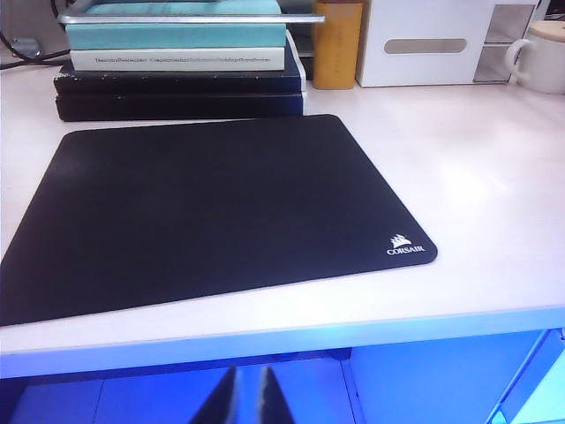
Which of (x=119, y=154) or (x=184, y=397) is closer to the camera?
(x=119, y=154)

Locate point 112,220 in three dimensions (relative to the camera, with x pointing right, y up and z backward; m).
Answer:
(-0.143, -0.006, -0.325)

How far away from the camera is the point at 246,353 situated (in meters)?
0.26

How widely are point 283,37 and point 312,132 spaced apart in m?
0.13

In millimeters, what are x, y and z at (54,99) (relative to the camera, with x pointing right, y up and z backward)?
(-304, 147, -519)

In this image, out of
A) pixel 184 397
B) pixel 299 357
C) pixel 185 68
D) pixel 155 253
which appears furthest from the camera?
pixel 299 357

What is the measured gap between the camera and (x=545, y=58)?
1.816 ft

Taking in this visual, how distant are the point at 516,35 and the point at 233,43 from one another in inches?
15.72

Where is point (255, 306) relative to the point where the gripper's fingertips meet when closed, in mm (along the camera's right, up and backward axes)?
(-13, -23, -168)

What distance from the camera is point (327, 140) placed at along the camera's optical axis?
443 mm

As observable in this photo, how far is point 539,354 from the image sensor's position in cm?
34.0

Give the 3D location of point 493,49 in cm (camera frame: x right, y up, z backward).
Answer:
(29.1, 23.5, -57.6)

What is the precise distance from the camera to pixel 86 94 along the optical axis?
18.27 inches

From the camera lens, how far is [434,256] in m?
0.30

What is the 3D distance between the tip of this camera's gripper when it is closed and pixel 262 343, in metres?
0.17

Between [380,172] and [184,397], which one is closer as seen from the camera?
[380,172]

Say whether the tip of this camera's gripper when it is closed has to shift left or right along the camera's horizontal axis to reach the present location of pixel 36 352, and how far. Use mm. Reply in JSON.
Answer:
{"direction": "left", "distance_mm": 139}

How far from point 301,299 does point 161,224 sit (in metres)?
0.13

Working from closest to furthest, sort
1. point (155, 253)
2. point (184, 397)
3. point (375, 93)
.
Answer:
point (155, 253)
point (375, 93)
point (184, 397)

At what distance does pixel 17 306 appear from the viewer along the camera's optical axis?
0.26 metres

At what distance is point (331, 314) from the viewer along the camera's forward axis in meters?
0.26

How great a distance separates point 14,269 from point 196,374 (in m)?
0.78

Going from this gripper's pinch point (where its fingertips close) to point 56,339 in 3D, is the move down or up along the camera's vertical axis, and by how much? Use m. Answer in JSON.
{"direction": "down", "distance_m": 0.037}

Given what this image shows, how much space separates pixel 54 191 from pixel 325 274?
0.825ft

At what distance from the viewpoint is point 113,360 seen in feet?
0.81

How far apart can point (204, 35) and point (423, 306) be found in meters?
0.39

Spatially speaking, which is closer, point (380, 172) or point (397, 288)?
point (397, 288)
